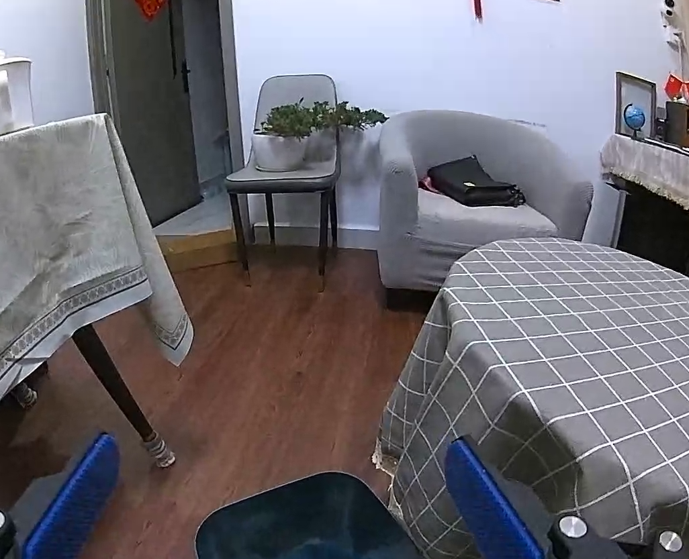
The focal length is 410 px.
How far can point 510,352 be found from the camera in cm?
31.3

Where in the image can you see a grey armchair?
[471,212]

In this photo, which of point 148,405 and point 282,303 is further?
point 282,303

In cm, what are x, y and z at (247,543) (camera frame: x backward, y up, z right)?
(-47.1, -36.1, -12.3)

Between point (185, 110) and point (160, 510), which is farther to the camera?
point (185, 110)

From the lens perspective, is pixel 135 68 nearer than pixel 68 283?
No

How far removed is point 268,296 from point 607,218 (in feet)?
4.991

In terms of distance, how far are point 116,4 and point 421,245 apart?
2.201 metres

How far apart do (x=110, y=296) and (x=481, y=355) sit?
1.584 feet

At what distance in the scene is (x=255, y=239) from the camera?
2.059 m

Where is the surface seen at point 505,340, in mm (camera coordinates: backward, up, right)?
(-329, -48, 138)

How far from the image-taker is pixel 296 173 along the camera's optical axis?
1.501 meters

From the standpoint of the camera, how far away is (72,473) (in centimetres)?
7.4

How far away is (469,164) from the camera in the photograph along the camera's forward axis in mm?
1585

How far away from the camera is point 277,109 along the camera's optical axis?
55.88 inches

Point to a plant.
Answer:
[300, 120]

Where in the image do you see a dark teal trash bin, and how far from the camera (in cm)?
(283, 521), 48.5 cm

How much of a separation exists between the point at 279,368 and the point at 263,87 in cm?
125.8

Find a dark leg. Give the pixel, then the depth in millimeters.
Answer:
(121, 393), 673 millimeters

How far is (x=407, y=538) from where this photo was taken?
0.381 meters

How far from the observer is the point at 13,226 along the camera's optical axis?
13.99 inches
